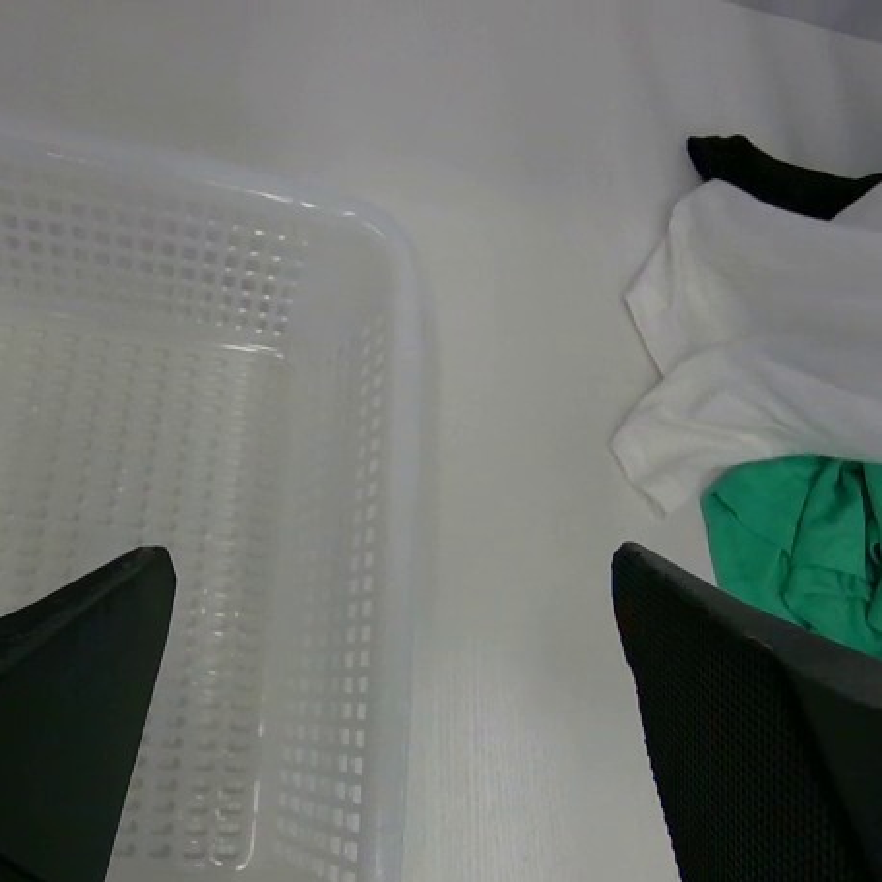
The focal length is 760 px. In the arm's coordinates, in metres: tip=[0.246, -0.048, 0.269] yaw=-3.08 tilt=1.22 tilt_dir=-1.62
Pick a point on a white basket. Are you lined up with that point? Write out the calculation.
White basket: pixel (41, 353)
Going straight down, the gripper lands at: (249, 666)
Error right in the image ≈ -0.119 m
Error up in the image ≈ 0.156 m
Image right, in the arm's axes = (cos(yaw), sin(yaw)) = (cos(-3.08), sin(-3.08)) = (-0.998, -0.062)
Image up, in the arm's axes = (-sin(yaw), cos(yaw)) = (0.062, -0.998)
Move = error right × image right + error up × image up = -0.119 × (-0.998, -0.062) + 0.156 × (0.062, -0.998) = (0.128, -0.148) m
Target = tip + move = (0.246, -0.048) + (0.128, -0.148) = (0.374, -0.196) m
Distance to move = √(0.128² + (-0.148)²) = 0.196 m
Lined up (within 0.02 m)? 0.196 ≥ 0.02, so no
